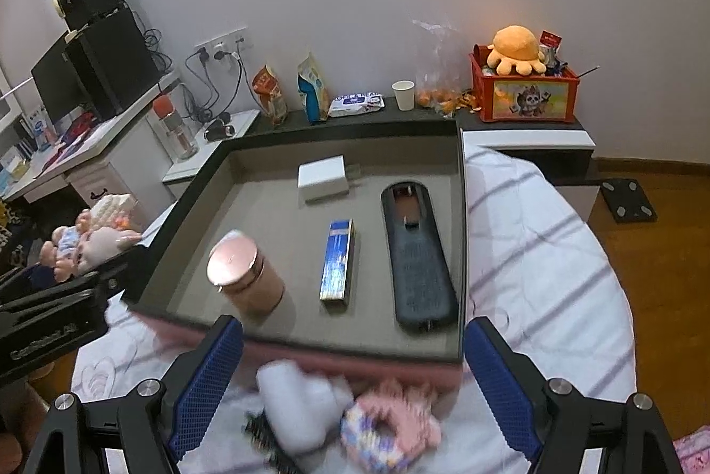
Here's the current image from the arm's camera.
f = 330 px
To reach the white block at (320, 178) in this image, which way should the pink jar go vertically?
=> Up
Given a 4 in finger opening, is the white block at (320, 178) too wide?
=> Nope
